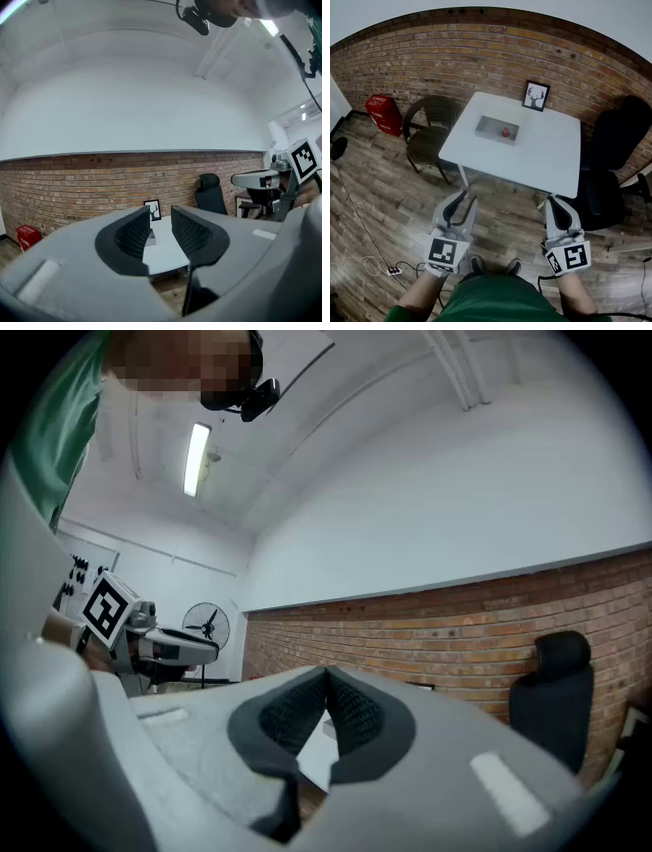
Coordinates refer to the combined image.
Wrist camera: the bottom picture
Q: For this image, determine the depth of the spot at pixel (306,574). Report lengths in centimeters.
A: 137.6 cm
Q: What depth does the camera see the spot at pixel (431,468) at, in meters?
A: 0.717 m
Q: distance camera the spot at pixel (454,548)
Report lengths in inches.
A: 22.8 in
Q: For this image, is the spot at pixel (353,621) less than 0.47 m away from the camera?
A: No
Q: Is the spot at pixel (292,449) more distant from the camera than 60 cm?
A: Yes
